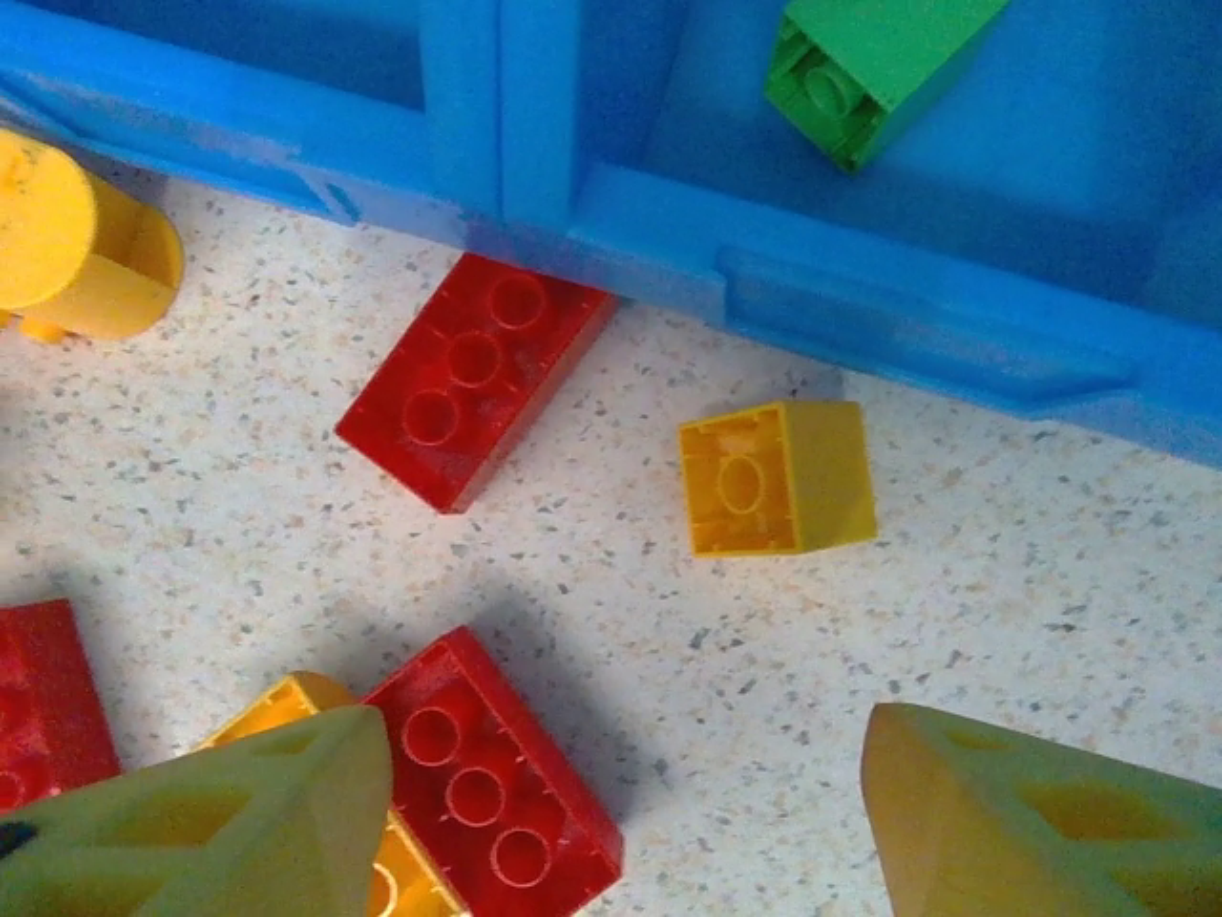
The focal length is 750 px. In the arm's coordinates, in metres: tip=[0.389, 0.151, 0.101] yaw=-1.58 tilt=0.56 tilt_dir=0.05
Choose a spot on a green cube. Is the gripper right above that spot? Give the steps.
Green cube: at (860, 67)
Where the gripper would land: (638, 645)
Offset right in the image ≈ 0.047 m
Offset up in the image ≈ 0.119 m
Image right, in the arm's axes = (cos(yaw), sin(yaw)) = (cos(-1.58), sin(-1.58)) = (-0.009, -1.000)
Image up, in the arm's axes = (-sin(yaw), cos(yaw)) = (1.000, -0.009)
Move = offset right × image right + offset up × image up = 0.047 × (-0.009, -1.000) + 0.119 × (1.000, -0.009) = (0.119, -0.048) m
Goal = tip + move = (0.389, 0.151) + (0.119, -0.048) = (0.508, 0.103) m
Length of the move = √(0.119² + (-0.048)²) = 0.128 m
Lined up (within 0.02 m)? 0.128 ≥ 0.02, so no
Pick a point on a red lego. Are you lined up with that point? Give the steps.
Red lego: at (489, 797)
Where the gripper would land: (638, 645)
Offset right in the image ≈ -0.032 m
Offset up in the image ≈ -0.029 m
Image right, in the arm's axes = (cos(yaw), sin(yaw)) = (cos(-1.58), sin(-1.58)) = (-0.009, -1.000)
Image up, in the arm's axes = (-sin(yaw), cos(yaw)) = (1.000, -0.009)
Move = offset right × image right + offset up × image up = -0.032 × (-0.009, -1.000) + (-0.029) × (1.000, -0.009) = (-0.029, 0.032) m
Goal = tip + move = (0.389, 0.151) + (-0.029, 0.032) = (0.360, 0.183) m
Length of the move = √((-0.029)² + 0.032²) = 0.043 m
Lined up (within 0.02 m)? 0.043 ≥ 0.02, so no
